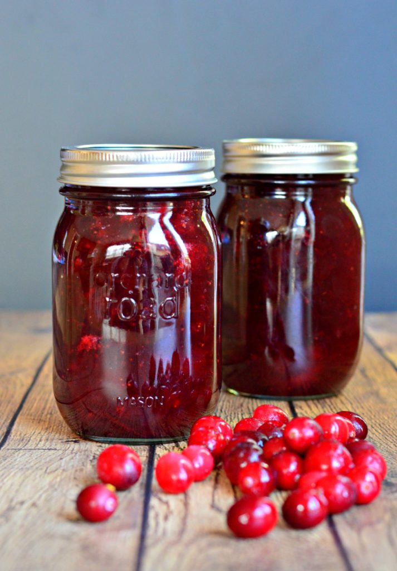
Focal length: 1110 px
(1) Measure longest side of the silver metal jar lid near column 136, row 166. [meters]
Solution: Roughly 0.068m.
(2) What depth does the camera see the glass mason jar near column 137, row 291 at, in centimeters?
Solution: Roughly 49.2cm.
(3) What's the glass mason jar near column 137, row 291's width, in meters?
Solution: Roughly 0.075m.
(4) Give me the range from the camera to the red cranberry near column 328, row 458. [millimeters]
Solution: Roughly 457mm.
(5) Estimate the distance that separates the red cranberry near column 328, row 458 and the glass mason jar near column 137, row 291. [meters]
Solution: Roughly 0.112m.
